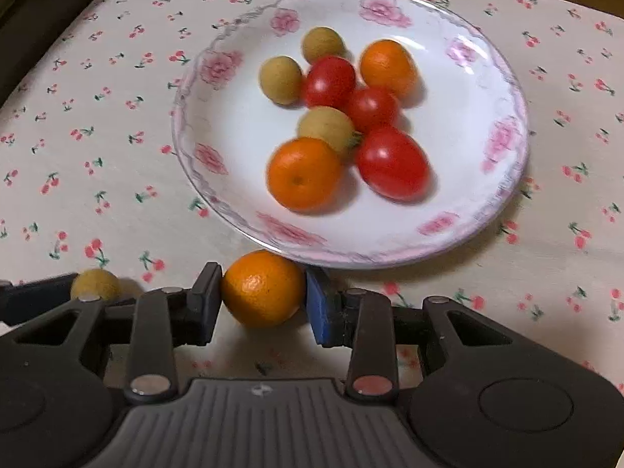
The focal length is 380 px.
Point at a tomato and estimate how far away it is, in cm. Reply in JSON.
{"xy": [390, 161], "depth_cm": 16.3}
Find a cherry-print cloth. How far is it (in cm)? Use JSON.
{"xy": [72, 181], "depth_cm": 23.2}
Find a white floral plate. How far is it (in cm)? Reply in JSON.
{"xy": [466, 117], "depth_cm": 18.9}
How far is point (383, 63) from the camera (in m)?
0.188
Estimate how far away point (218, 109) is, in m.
0.216
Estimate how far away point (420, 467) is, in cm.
3.7
